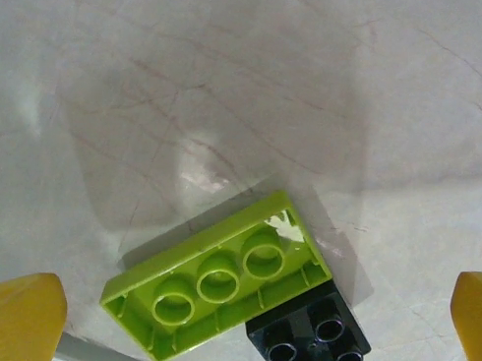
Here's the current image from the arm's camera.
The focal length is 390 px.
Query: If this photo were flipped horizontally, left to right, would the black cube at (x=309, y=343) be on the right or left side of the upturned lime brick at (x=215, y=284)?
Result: Left
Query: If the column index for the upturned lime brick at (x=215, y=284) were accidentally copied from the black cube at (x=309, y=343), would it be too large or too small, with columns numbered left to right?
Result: Too large
